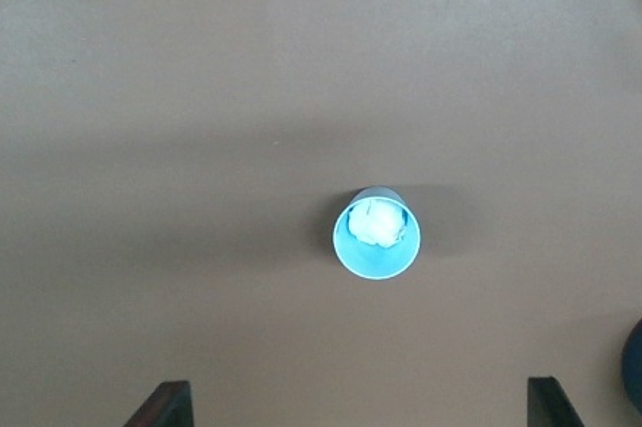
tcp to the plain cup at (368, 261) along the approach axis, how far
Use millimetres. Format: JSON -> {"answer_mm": 368}
